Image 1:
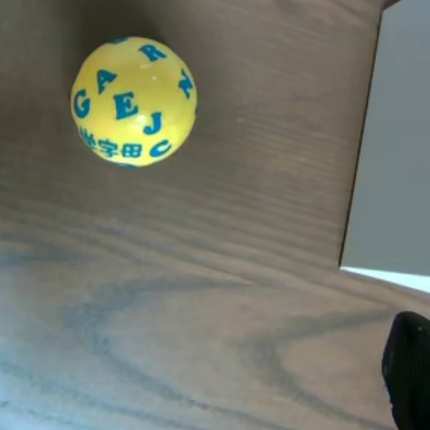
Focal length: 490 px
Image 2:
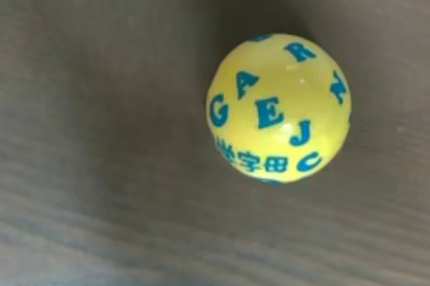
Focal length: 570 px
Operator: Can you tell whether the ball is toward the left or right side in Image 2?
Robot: Right
